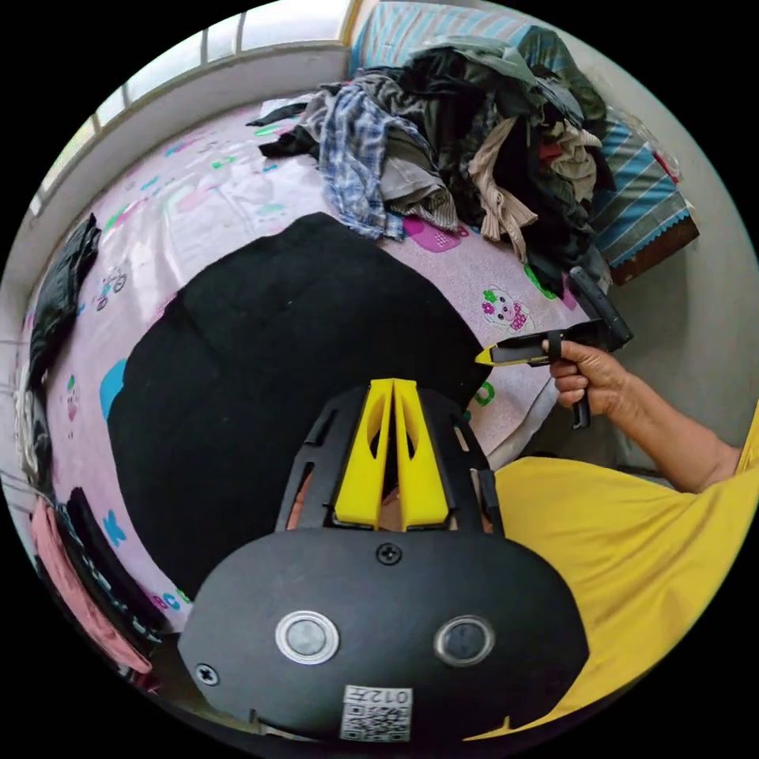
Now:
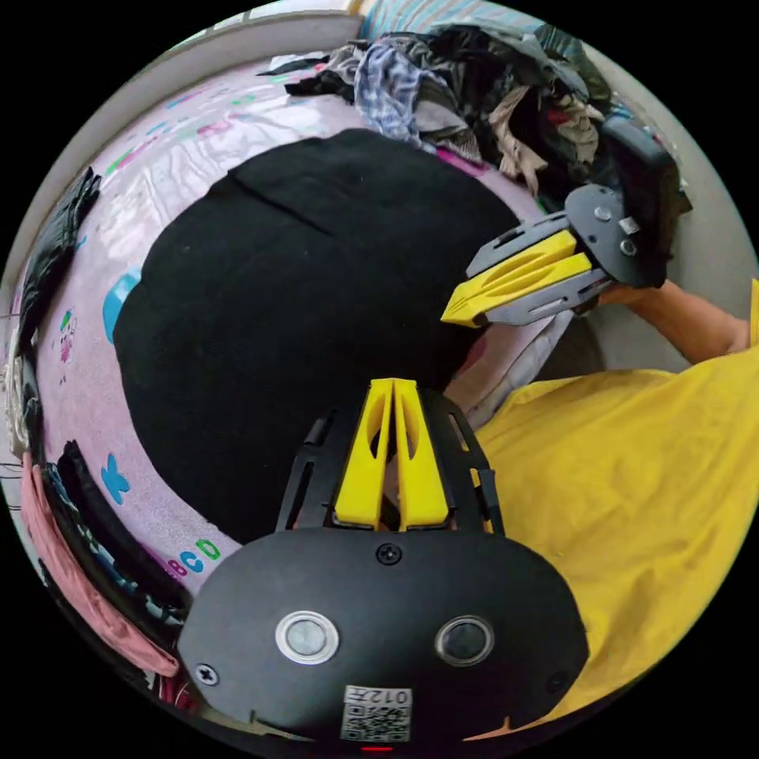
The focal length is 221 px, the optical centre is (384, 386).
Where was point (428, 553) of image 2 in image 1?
on the gripper
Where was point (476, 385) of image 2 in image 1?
hidden
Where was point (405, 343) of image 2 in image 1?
hidden
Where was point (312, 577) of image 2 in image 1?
on the gripper
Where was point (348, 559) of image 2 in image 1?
on the gripper
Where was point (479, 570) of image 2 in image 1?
on the gripper
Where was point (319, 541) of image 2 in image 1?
on the gripper
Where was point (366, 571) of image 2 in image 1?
on the gripper
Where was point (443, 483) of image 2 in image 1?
on the gripper
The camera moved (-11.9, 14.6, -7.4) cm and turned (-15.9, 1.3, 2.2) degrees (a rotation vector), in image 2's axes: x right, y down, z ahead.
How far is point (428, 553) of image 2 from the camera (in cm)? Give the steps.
Same point in image 1: it moves with the camera, so can't triangulate
Depth by eye ≈ 4.6 cm
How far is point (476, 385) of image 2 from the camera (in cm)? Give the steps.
Same point in image 1: hidden, so can't triangulate
Depth by eye ≈ 35.1 cm
